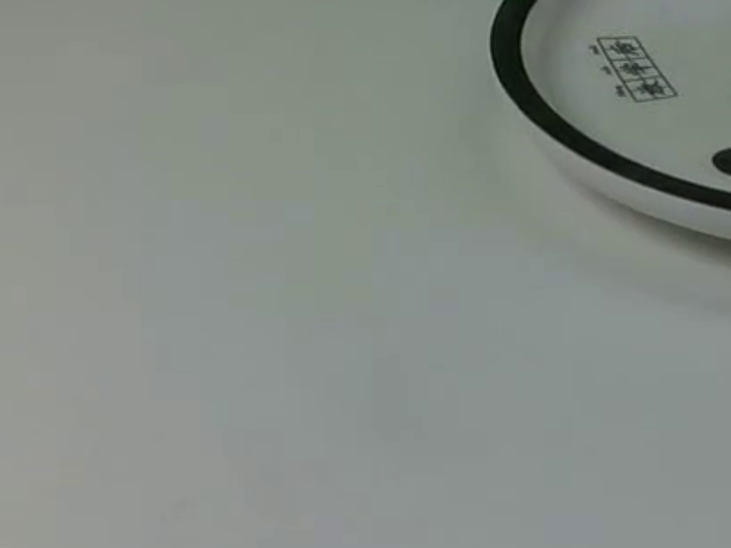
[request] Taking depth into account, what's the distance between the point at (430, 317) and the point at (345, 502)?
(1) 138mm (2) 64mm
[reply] 2
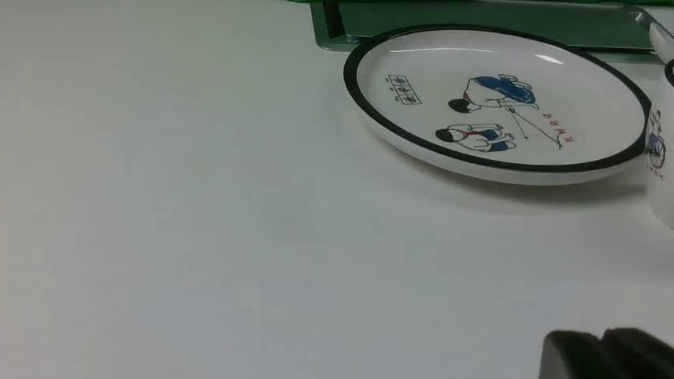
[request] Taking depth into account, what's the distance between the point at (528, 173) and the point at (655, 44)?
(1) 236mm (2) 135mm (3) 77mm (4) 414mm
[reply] 1
